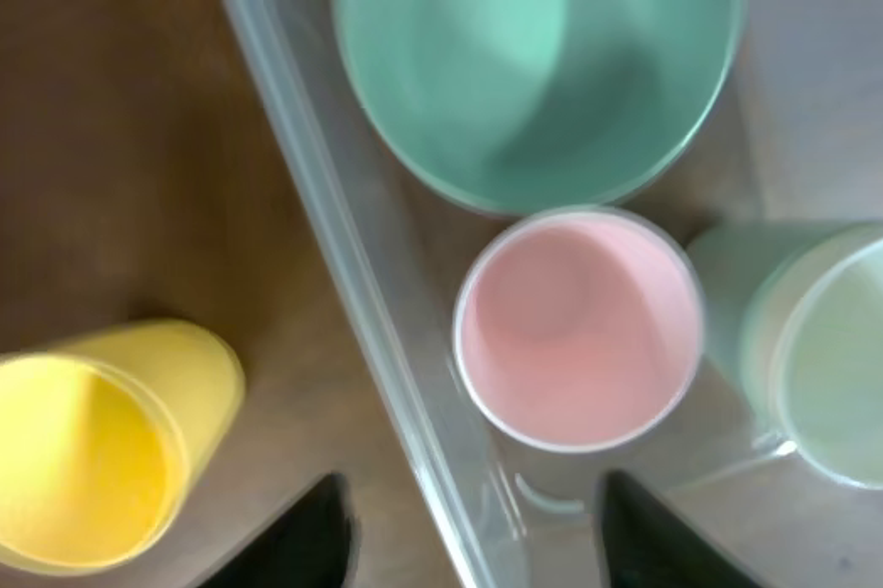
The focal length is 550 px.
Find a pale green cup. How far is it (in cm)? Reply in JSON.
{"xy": [863, 311], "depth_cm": 15.7}
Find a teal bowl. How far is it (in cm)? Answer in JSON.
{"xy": [537, 100], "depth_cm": 21.7}
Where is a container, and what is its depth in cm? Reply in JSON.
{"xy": [860, 129], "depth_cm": 24.7}
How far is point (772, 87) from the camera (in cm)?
24.2
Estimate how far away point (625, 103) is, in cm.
20.9
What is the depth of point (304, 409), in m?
0.267
